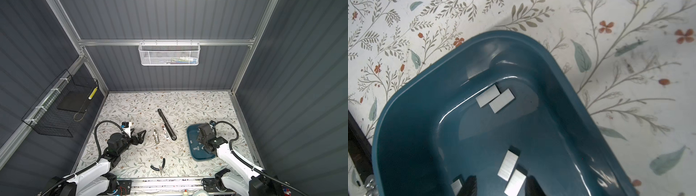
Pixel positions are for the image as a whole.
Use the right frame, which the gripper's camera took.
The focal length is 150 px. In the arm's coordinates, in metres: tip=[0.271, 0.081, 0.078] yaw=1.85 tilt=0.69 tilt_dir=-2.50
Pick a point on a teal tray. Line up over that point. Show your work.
Teal tray: pixel (398, 129)
Going straight down, the gripper lands at: (516, 162)
Gap right in the image ~ -0.104 m
Gap up in the image ~ 0.031 m
Image right, in the arm's axes = (cos(yaw), sin(yaw)) = (cos(1.85), sin(1.85)) = (-0.276, 0.961)
Image up, in the arm's axes = (-sin(yaw), cos(yaw)) = (-0.961, -0.276)
Move = gap right * image right + gap up * image up = -0.104 * (-0.276, 0.961) + 0.031 * (-0.961, -0.276) = (-0.001, -0.108) m
New position = tip + move = (0.271, 0.081) + (-0.001, -0.108) = (0.270, -0.027) m
Length of the move = sqrt((-0.001)**2 + (-0.108)**2) = 0.108 m
Lined up already (within 0.02 m)? 0.108 >= 0.02, so no
